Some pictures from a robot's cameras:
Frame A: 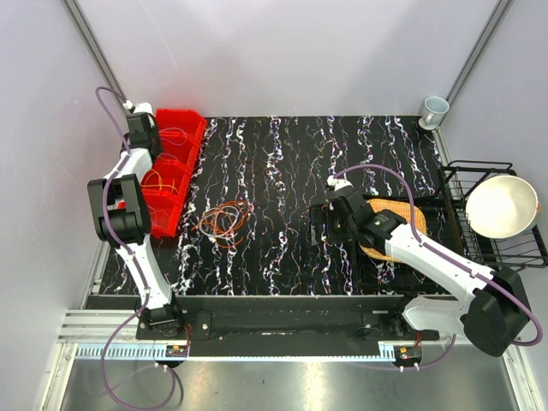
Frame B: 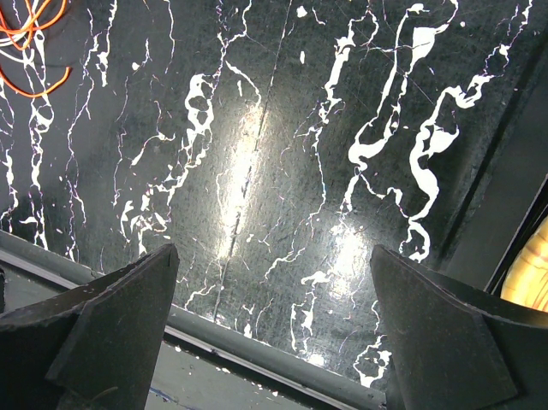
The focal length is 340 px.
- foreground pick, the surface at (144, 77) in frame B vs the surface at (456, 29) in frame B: The surface at (456, 29) in frame B
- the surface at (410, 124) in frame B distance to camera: 21.8 centimeters
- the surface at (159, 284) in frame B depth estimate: 12.5 centimeters
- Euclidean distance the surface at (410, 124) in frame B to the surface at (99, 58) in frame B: 24.7 centimeters
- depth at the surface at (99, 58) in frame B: 27.1 centimeters
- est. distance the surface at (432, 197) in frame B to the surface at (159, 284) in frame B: 18.1 centimeters
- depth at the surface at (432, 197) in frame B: 22.4 centimeters
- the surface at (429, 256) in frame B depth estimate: 23.4 centimeters
